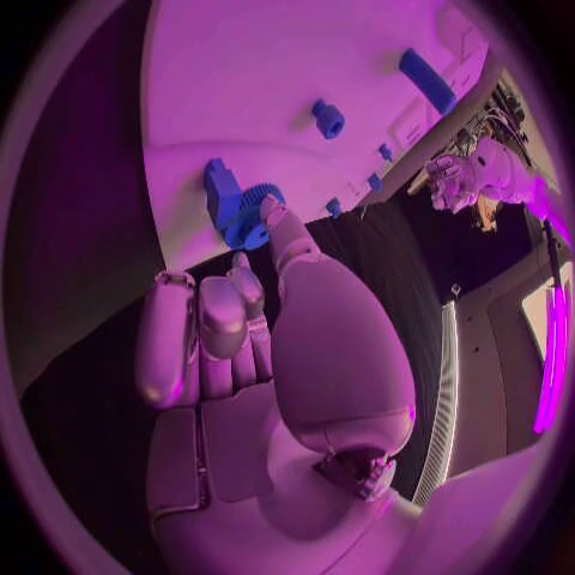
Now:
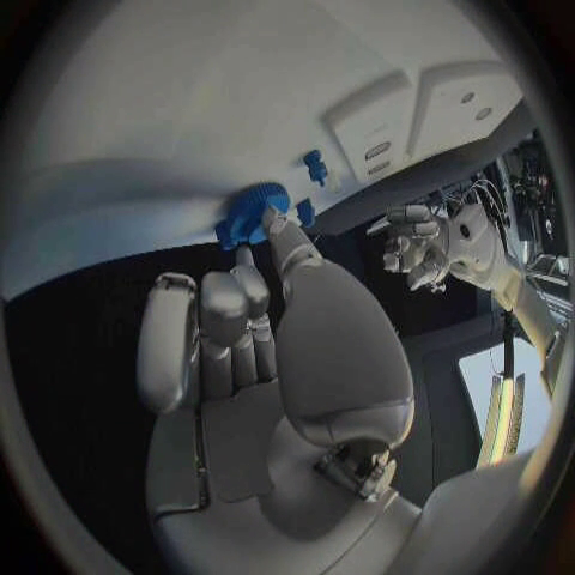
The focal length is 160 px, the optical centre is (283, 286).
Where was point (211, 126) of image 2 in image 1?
[358, 143]
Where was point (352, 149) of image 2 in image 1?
[403, 136]
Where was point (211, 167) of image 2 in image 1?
[348, 162]
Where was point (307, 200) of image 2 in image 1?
[374, 174]
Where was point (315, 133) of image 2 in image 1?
[387, 135]
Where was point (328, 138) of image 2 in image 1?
[391, 135]
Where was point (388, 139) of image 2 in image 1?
[419, 123]
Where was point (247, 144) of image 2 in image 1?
[363, 148]
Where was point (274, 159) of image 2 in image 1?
[369, 153]
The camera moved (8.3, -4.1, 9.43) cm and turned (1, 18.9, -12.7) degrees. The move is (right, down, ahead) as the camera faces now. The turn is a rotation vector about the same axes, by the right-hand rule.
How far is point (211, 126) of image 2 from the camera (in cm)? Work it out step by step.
In image 1: (358, 143)
Lens distortion: too large to triangulate
Depth ~ 5.2 cm
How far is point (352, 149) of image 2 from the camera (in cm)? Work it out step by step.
In image 1: (403, 136)
Lens distortion: too large to triangulate
Depth ~ 9.6 cm
